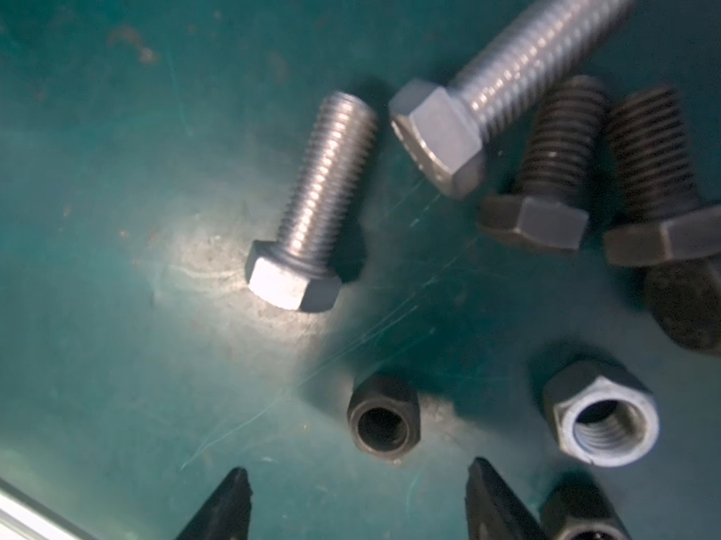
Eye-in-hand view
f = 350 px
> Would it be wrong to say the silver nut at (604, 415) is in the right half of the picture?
No.
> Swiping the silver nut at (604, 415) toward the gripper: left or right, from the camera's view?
Left.
